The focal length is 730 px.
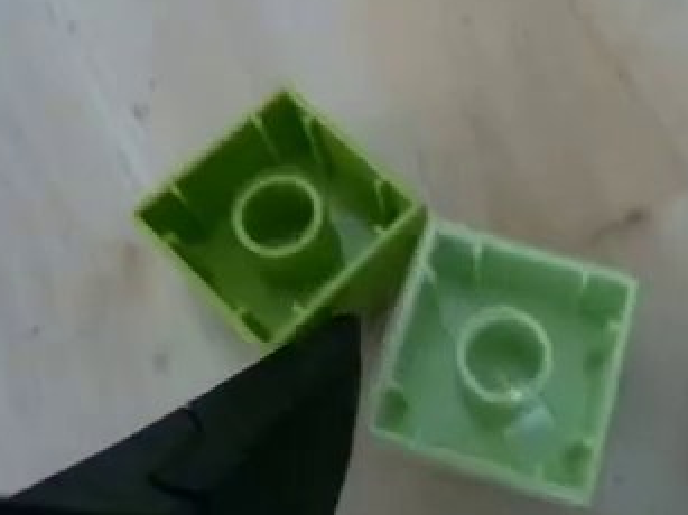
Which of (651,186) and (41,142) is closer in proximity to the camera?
(651,186)

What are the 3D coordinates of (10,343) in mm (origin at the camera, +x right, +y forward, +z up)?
(-55, 135, -14)

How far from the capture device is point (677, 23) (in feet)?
0.449

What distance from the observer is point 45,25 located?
0.157m

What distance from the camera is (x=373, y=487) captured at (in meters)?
0.117

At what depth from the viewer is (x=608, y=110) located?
13.3 centimetres

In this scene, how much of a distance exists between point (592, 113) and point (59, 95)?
0.339ft

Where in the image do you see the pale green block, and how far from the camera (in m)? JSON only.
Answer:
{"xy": [500, 359], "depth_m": 0.098}

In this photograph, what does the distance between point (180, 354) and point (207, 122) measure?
1.76 inches

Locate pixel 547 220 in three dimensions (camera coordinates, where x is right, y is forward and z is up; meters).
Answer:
(0.037, 0.127, 0.007)

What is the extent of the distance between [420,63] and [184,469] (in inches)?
3.87

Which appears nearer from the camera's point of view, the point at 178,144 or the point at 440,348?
the point at 440,348

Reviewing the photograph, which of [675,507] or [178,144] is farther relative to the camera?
[178,144]

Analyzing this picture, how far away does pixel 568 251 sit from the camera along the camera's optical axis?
0.409 ft

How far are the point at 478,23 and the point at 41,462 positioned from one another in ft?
0.361

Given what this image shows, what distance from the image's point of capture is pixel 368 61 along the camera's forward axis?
0.473 ft

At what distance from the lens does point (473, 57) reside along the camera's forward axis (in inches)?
5.55

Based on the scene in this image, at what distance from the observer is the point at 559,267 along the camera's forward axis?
93 millimetres
